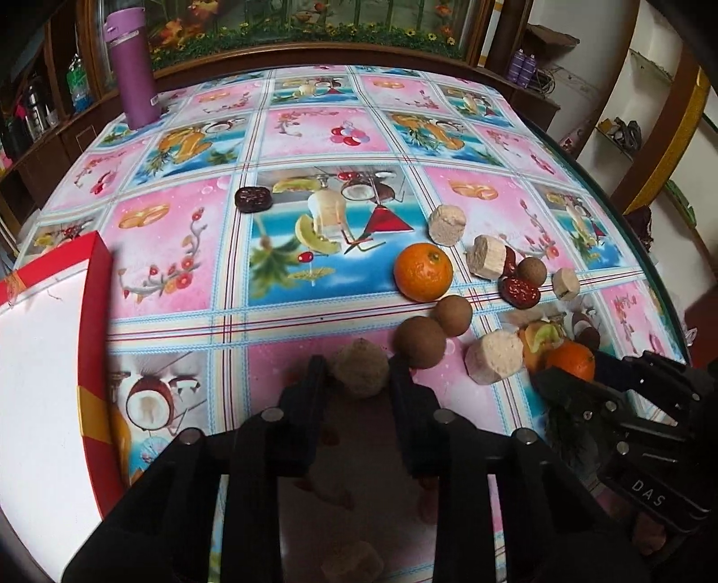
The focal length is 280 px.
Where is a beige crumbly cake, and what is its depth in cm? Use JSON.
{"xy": [360, 374], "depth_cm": 10.8}
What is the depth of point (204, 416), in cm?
10.7
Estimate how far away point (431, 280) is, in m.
0.136
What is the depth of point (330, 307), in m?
0.146
